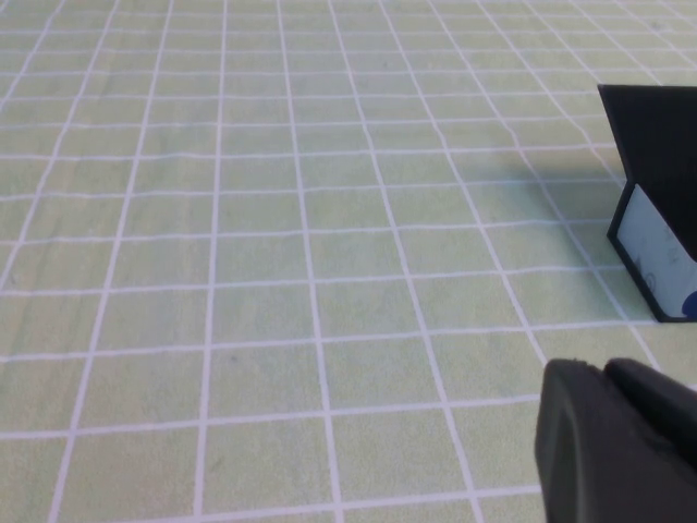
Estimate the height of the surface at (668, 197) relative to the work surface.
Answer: Its height is 4.0cm.
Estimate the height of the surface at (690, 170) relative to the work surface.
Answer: Its height is 4.5cm.
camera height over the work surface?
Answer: It's 21.5cm up.
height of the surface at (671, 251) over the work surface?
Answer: Its height is 2.9cm.
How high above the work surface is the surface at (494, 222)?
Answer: It's 0.0cm up.
